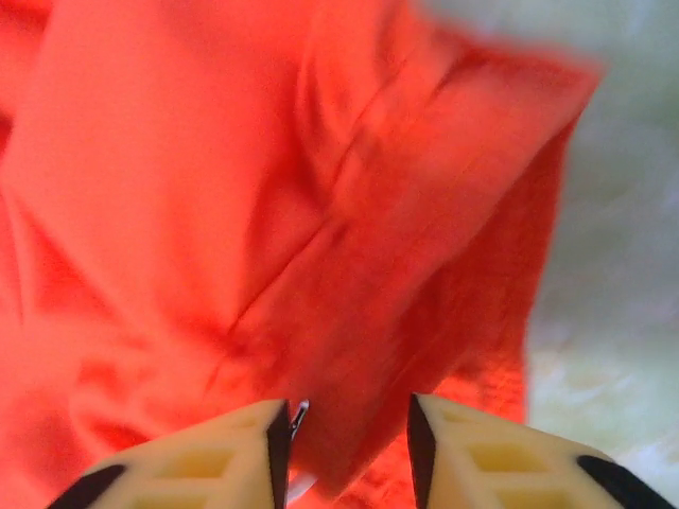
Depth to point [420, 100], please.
~15.1 centimeters
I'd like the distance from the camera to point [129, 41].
~14.7 centimeters
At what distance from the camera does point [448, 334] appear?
~14.3 centimeters
